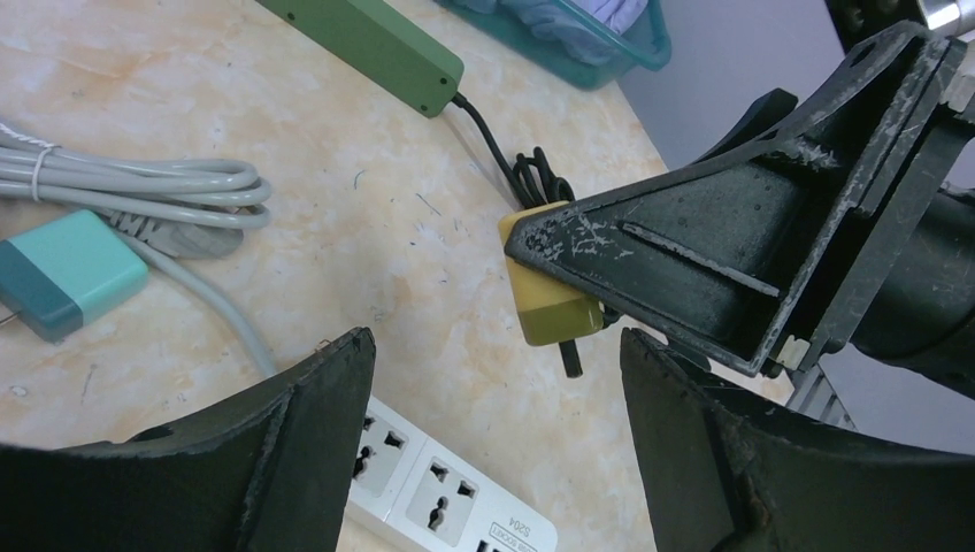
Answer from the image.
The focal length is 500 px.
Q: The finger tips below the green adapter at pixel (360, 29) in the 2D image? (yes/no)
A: yes
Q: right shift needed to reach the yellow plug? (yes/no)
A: yes
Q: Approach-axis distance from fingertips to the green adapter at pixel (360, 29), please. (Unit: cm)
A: 28.6 centimetres
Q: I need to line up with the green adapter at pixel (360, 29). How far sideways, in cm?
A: 9.9 centimetres left
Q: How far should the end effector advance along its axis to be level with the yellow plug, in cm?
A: 1.2 centimetres
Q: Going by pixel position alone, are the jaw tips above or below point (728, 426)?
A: above
